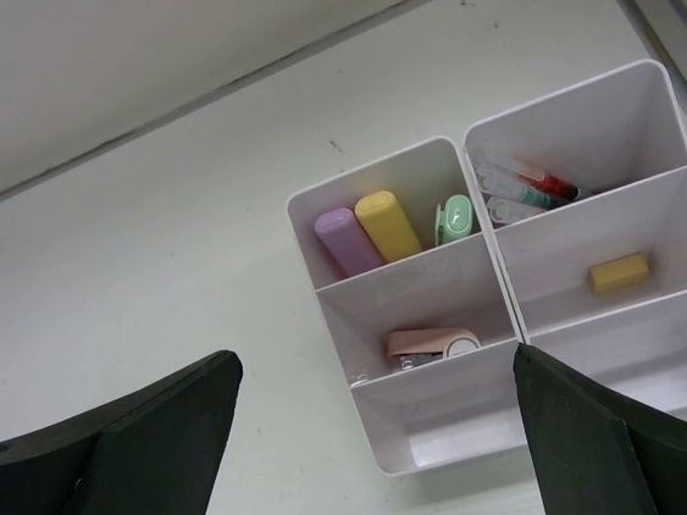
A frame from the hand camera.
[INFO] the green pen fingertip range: 11 cm
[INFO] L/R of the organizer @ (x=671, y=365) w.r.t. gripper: right
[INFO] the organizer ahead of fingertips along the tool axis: 7 cm
